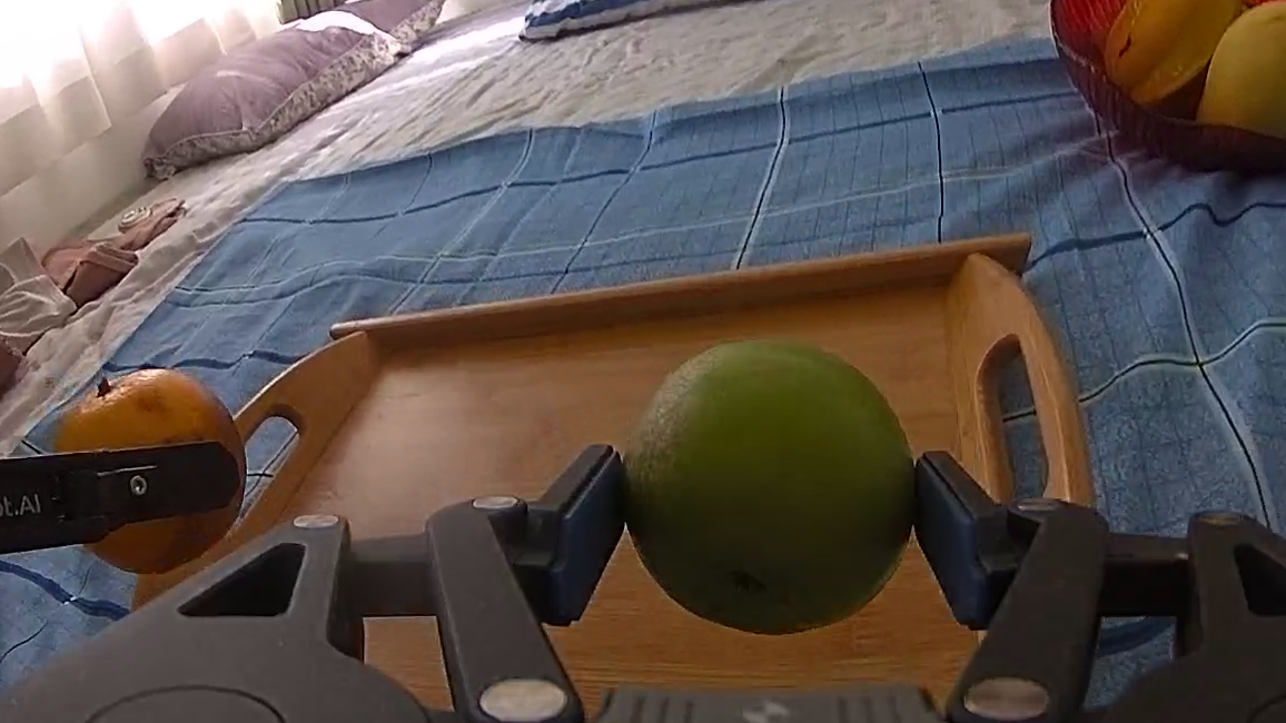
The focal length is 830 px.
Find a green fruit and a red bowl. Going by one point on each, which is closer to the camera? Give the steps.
Green fruit: pixel (767, 483), depth ≈ 11.7 cm
Red bowl: pixel (1212, 134), depth ≈ 39.8 cm
Comparison: 11.7 < 39.8
Answer: green fruit
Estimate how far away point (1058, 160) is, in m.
0.460
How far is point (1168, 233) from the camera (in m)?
0.364
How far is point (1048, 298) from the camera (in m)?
0.350
